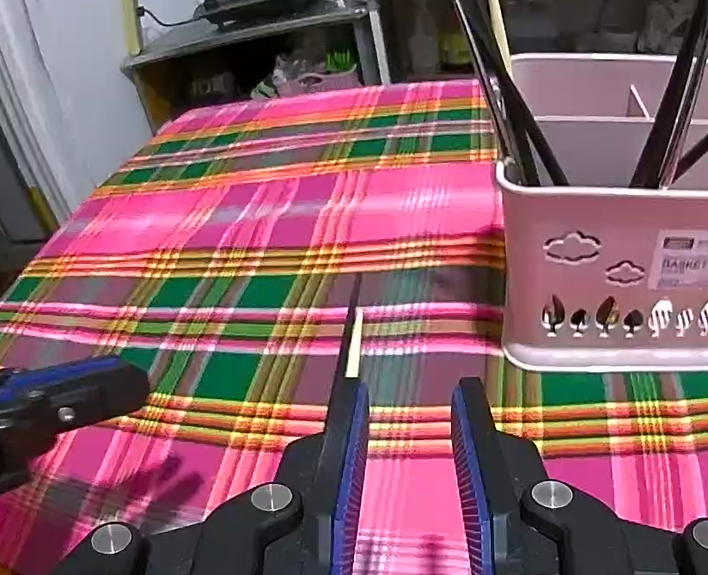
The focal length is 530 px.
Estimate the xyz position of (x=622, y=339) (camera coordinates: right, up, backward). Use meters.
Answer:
(0.138, -0.028, -0.248)

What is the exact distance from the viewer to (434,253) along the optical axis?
0.361 m

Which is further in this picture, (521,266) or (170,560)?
(521,266)

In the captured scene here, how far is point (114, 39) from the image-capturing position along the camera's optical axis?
1.291m

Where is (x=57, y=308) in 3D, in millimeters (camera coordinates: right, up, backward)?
(-260, -21, -412)

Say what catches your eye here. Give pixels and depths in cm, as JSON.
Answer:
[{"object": "pink utensil basket", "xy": [650, 254], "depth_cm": 21.0}, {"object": "steel counter", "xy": [323, 22], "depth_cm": 117.7}, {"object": "plaid tablecloth", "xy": [237, 237], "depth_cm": 42.6}]

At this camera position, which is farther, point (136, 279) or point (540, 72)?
point (136, 279)

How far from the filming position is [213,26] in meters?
1.348

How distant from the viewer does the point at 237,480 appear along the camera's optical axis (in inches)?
10.23

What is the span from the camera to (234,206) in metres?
0.474

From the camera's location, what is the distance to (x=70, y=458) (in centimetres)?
29.0

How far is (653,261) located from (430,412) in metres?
0.134

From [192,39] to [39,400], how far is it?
141.1cm

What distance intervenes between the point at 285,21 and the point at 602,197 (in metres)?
1.203

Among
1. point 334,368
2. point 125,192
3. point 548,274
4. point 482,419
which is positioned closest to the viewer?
point 482,419

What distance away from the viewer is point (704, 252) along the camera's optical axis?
200 millimetres

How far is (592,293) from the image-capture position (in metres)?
0.234

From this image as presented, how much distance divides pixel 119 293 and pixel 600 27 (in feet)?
5.037
